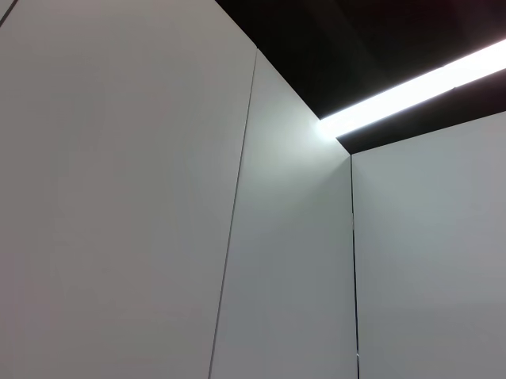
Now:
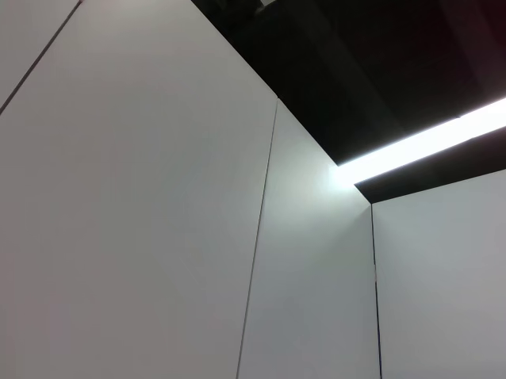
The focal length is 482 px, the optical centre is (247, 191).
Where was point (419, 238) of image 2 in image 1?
[395, 187]
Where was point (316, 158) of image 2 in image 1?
[297, 112]
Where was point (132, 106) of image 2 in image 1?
[108, 59]
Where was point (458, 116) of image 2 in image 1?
[442, 66]
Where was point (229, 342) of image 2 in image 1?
[210, 288]
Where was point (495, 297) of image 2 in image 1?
[465, 242]
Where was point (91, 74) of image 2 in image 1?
[64, 27]
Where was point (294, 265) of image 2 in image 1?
[274, 215]
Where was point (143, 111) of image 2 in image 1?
[118, 64]
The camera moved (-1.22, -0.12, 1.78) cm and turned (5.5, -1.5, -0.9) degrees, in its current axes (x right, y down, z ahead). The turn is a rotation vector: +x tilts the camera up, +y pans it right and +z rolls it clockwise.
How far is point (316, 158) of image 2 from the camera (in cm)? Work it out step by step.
In image 1: (297, 112)
Lens distortion: small
With the camera's turn undone = (297, 112) rotated by (-5.5, 1.5, 0.9) degrees = (310, 160)
Disparity in x = 310 − 316 = -6 px, too small to triangulate
Depth by eye ≈ 104.5 cm
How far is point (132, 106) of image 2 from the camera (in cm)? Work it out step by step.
In image 1: (108, 59)
Lens distortion: small
With the camera's turn undone = (108, 59) rotated by (-5.5, 1.5, 0.9) degrees = (126, 106)
Disparity in x = 126 − 132 = -6 px, too small to triangulate
Depth by eye ≈ 63.4 cm
